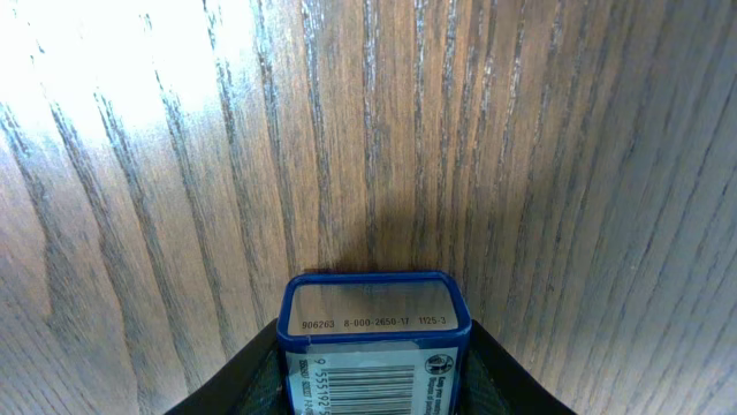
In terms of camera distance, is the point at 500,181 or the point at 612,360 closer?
the point at 500,181

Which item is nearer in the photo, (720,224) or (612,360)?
(720,224)

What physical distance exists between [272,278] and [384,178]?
39 mm

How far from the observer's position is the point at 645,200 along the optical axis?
0.086 metres

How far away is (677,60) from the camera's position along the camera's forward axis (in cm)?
7.2

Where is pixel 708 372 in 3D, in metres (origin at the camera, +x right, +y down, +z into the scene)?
(0.105, 0.051, 0.116)

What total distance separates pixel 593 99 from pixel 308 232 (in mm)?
67

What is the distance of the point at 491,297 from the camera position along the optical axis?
9.9cm

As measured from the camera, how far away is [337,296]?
8.4 cm

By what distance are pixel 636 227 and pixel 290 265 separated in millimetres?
84

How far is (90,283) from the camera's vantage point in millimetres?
93

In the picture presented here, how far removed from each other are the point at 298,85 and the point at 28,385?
0.404 feet

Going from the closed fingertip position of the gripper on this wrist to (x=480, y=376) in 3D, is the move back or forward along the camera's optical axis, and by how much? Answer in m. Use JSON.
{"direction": "back", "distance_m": 0.023}

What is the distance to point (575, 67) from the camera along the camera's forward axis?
7.2cm

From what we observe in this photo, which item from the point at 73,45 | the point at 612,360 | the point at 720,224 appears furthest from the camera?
the point at 612,360

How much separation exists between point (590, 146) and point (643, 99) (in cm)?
1.3

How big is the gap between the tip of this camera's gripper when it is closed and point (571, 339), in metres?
0.060

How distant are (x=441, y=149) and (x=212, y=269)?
2.44 inches

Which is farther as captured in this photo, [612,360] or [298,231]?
[612,360]

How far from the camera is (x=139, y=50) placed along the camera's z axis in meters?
0.068

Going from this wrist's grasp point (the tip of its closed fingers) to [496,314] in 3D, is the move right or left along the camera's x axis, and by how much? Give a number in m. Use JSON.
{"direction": "right", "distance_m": 0.035}

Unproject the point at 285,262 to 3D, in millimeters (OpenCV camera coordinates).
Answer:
(-21, 13, 92)

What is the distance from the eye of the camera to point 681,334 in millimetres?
107

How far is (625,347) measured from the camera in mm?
109

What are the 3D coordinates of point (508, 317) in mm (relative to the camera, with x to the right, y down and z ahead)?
(37, 30, 102)

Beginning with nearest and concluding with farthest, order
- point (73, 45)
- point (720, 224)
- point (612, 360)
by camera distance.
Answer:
point (73, 45) → point (720, 224) → point (612, 360)

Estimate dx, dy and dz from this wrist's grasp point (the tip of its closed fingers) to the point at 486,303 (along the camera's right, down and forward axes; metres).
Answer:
(0.032, -0.008, 0.004)
